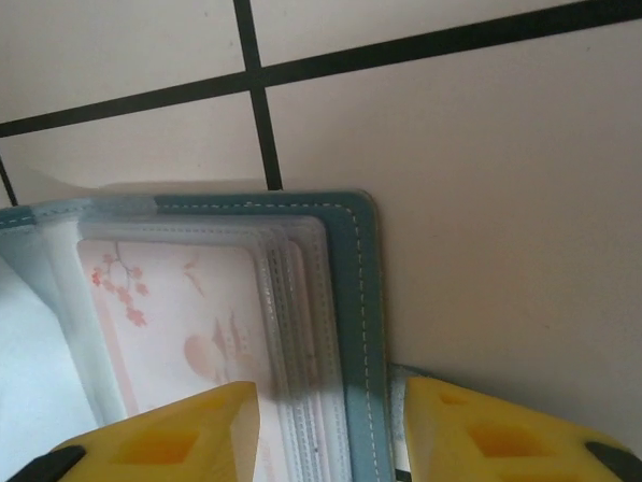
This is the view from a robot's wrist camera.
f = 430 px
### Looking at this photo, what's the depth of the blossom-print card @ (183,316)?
0.103 metres.

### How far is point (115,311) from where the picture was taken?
0.112 metres.

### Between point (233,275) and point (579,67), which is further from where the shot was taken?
Point (233,275).

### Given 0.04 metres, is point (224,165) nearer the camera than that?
No.

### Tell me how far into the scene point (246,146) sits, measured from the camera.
0.094 metres.

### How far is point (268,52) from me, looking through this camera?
0.085 metres.

